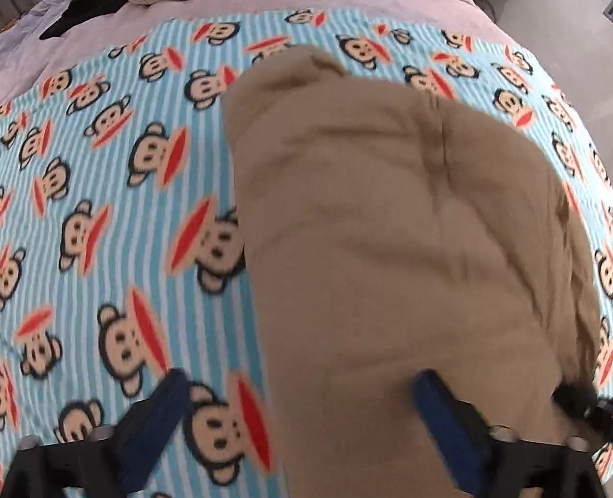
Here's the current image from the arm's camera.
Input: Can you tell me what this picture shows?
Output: A plain brown cloth item lies on a blue striped fabric printed with cartoon monkey faces, with dark gripper fingers at the bottom edge.
Input: Which of the point at (x=223, y=388) or the blue striped monkey-print blanket near (x=58, y=230) is the shorter distance from the camera?
Output: The point at (x=223, y=388) is closer to the camera.
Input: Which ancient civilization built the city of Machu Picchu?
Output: Machu Picchu was built by the Inca civilization.
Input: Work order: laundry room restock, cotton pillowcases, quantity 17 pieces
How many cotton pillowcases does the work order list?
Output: The work order lists 17 pieces.
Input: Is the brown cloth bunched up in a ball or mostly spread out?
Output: Mostly spread out
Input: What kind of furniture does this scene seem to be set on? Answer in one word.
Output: Bed
